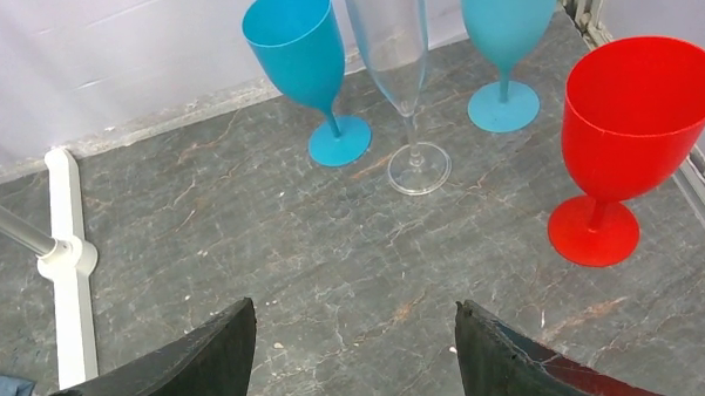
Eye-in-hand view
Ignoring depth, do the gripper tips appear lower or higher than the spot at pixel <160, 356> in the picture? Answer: higher
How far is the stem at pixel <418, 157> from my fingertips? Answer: 14.1 in
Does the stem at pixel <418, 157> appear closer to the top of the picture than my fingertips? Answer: yes
